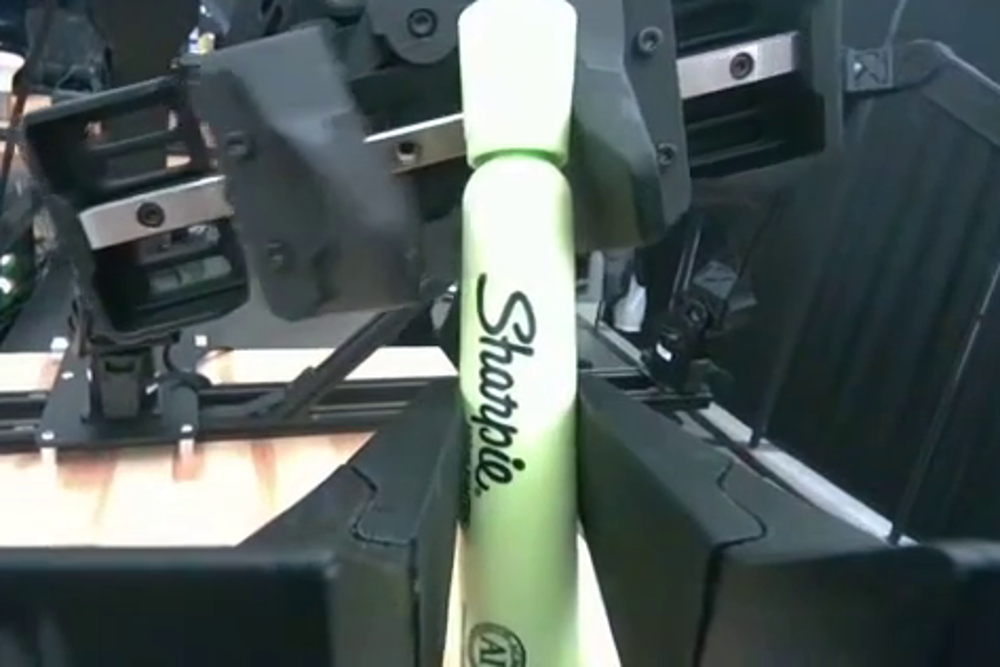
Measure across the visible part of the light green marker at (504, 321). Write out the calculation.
Real size ≈ 1.7 cm
Edges: (460, 322), (574, 321)
Size in pixels = √((574 − 460)² + (322 − 321)²) = 114 px
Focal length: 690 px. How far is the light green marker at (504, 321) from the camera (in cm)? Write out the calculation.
Depth = focal length × real size ÷ size in pixels = 690 × 1.7 ÷ 114 = 10.3 cm
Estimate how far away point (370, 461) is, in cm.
7.5
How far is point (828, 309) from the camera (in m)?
2.32
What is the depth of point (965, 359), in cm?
190.2
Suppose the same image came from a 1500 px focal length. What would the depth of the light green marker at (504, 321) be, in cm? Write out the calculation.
Depth = focal length × real size ÷ size in pixels = 1500 × 1.7 ÷ 114 = 22.4 cm
